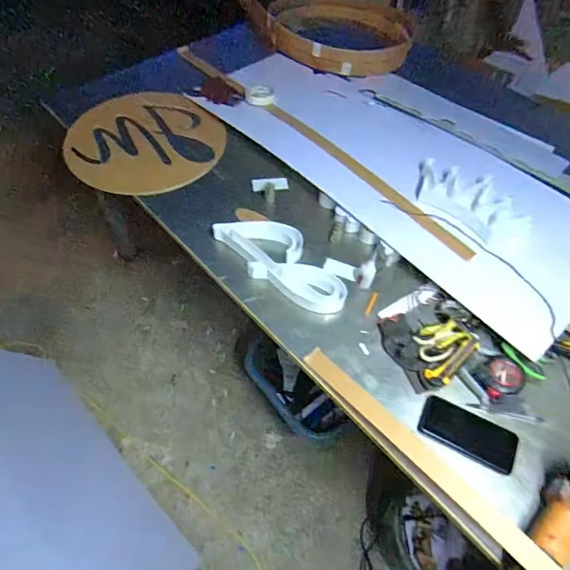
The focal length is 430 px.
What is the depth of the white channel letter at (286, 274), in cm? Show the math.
Opposite edges: (244, 221), (330, 315)
Real size ≈ 29.0 cm
Size in pixels = sqrt((330 - 244)^2 + (315 - 221)^2) = 127 px
Depth = focal length * real size / size in pixels = 430 * 29.0 / 127 = 98.2 cm
